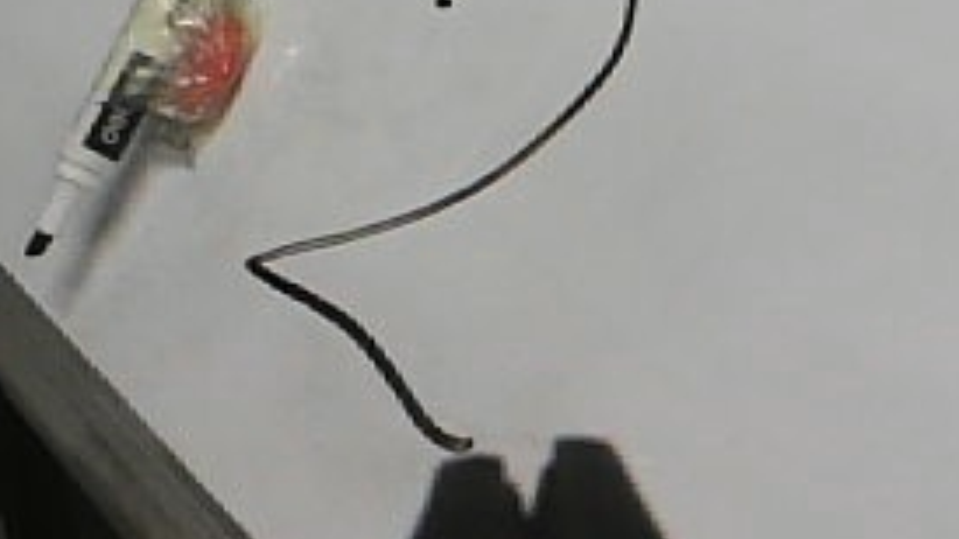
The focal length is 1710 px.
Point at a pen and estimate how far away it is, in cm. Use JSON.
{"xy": [183, 5], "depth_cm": 44.3}
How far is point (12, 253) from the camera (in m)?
0.479
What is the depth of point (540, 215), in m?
0.369
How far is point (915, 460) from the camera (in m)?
0.296
